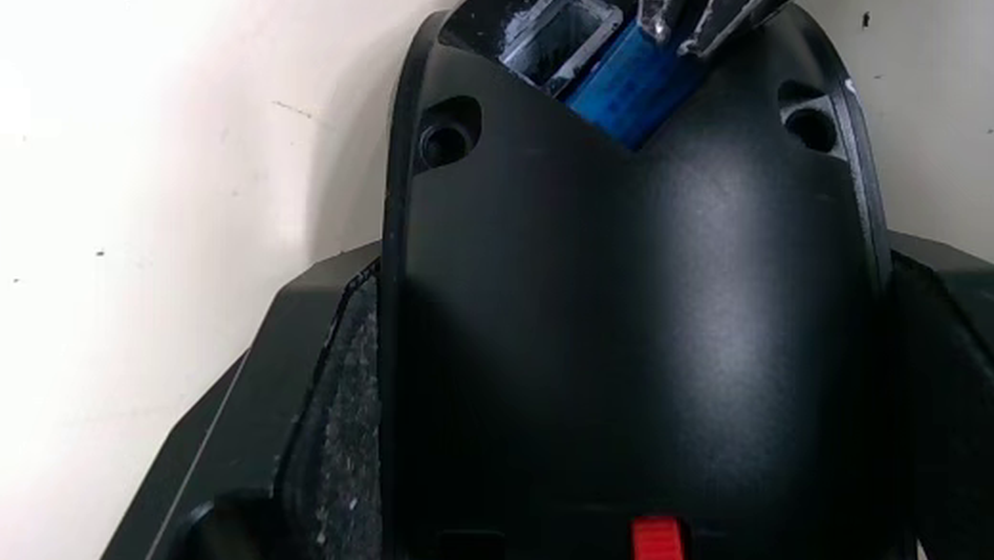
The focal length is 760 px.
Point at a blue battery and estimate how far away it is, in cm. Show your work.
Position in the image: (624, 85)
Edges: (601, 128), (671, 45)
Span in pixels = sqrt((671 - 601)**2 + (128 - 45)**2) = 109 px
Physical span ~ 1.2 cm
Depth = focal length * physical span / span in pixels = 760 * 1.2 / 109 = 8.4 cm
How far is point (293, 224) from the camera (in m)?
0.107
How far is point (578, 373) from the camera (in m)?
0.078
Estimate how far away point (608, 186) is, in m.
0.082
